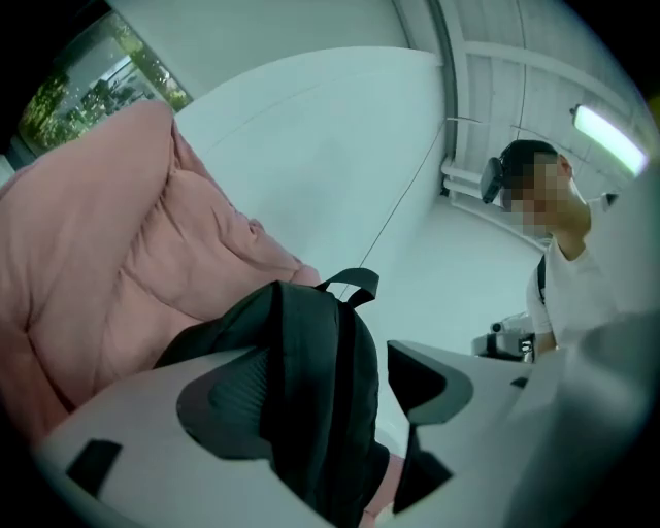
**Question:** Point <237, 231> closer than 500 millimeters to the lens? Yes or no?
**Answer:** yes

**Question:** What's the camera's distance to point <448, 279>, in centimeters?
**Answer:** I'd say 122.5 centimeters.

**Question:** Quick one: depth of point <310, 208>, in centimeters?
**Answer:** 45.2 centimeters.

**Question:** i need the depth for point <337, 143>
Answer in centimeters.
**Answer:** 40.0 centimeters from the camera.

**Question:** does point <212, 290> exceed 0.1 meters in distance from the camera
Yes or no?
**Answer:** yes

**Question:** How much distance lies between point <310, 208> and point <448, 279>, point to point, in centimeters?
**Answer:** About 142.3 centimeters.

